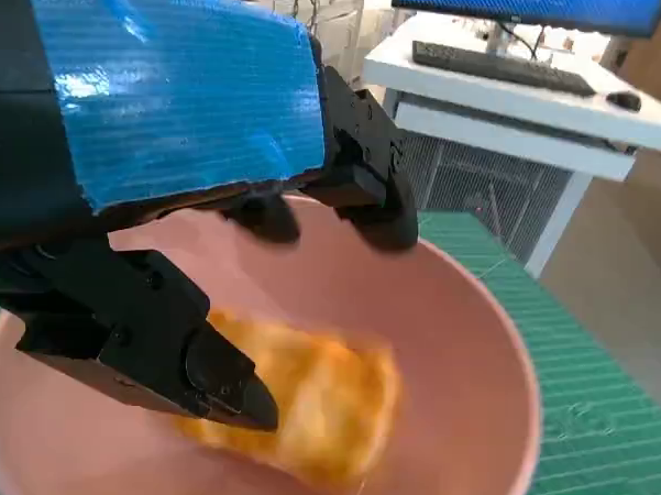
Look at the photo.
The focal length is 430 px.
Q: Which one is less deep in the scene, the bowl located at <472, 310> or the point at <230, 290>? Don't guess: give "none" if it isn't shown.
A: The bowl located at <472, 310>.
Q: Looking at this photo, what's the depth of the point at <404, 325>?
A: 23.6 centimetres.
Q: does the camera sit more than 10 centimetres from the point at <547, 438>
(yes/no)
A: Yes.
